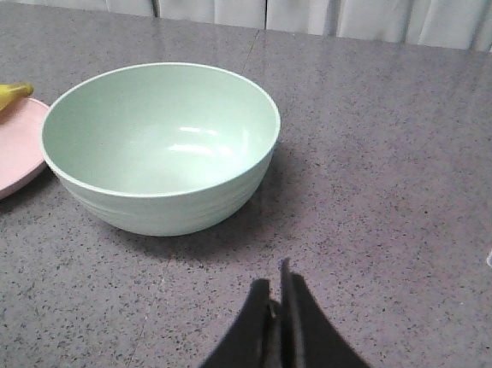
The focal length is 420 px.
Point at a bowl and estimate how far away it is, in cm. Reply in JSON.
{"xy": [160, 145], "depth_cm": 45.3}
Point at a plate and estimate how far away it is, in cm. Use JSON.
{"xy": [21, 160], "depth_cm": 44.6}
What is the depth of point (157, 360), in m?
0.31
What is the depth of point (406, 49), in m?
0.71
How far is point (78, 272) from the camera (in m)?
0.35
